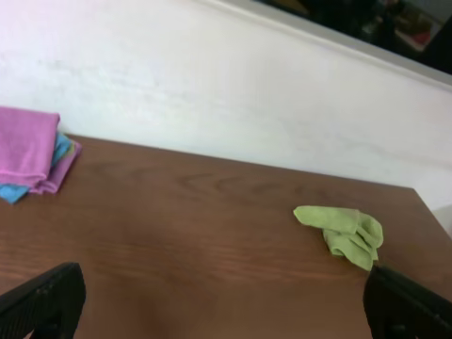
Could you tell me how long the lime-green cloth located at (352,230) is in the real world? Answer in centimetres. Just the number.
23.6
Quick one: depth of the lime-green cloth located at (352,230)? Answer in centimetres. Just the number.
76.6
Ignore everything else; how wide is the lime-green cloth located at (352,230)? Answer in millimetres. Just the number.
112
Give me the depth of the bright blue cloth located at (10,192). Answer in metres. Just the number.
0.528
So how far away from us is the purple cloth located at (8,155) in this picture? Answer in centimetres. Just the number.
50.3
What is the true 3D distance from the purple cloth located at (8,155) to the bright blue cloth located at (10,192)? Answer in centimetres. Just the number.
6.9
